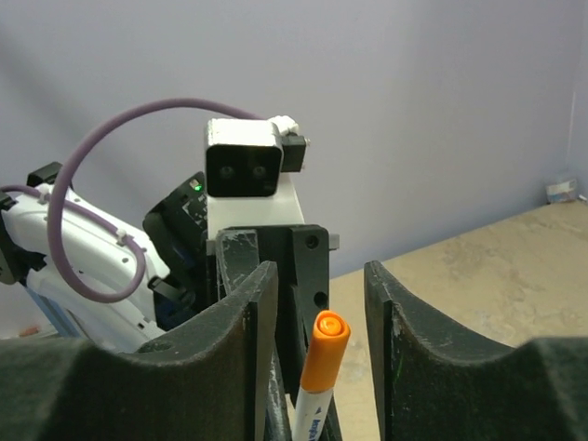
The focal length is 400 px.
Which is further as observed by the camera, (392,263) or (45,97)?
(392,263)

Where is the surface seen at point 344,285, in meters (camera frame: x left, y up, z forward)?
(-0.098, -0.123, 0.762)

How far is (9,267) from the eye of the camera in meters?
0.428

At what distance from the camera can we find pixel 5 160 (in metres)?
0.633

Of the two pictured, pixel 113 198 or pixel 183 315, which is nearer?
pixel 183 315

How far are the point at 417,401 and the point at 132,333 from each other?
1.488ft

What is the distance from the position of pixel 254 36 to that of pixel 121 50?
190 millimetres

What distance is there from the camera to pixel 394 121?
708mm

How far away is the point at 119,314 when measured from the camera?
17.82 inches

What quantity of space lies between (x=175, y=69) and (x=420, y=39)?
393 millimetres

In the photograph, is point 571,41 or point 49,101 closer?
point 49,101

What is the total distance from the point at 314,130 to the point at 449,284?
0.355 m

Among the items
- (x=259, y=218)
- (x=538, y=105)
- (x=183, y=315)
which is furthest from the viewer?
(x=538, y=105)

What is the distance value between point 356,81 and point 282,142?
487mm

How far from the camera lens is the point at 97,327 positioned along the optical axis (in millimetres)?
471

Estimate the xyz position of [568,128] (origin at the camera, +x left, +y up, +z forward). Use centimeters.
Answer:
(-56.4, 18.9, 77.9)

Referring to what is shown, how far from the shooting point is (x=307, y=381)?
5.36 inches

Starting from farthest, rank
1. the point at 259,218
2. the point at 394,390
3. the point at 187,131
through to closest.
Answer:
the point at 187,131
the point at 259,218
the point at 394,390

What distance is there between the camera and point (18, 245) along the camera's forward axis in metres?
0.418

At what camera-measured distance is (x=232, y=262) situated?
0.212m

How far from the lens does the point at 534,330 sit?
1.813 ft

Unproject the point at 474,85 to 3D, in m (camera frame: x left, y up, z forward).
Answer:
(-0.327, 0.245, 0.703)

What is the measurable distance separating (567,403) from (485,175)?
2.804 ft
